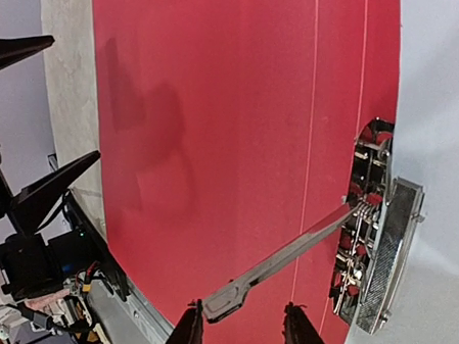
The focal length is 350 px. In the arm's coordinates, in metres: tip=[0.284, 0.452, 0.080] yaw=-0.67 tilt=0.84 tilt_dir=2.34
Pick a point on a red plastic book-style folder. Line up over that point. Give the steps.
Red plastic book-style folder: pixel (247, 36)
Going straight down, the gripper lands at: (353, 238)
Offset right in the image ≈ -0.061 m
Offset up in the image ≈ 0.075 m
Image right, in the arm's axes = (cos(yaw), sin(yaw)) = (cos(-0.67), sin(-0.67)) = (0.784, -0.621)
Image up, in the arm's axes = (-sin(yaw), cos(yaw)) = (0.621, 0.784)
Move = offset right · image right + offset up · image up = -0.061 · (0.784, -0.621) + 0.075 · (0.621, 0.784) = (-0.001, 0.097) m
New position = tip + move = (0.284, 0.452) + (-0.001, 0.097) = (0.283, 0.549) m
Distance to move = √((-0.001)² + 0.097²) = 0.097 m
Already lined up (within 0.02 m)? 0.097 ≥ 0.02, so no
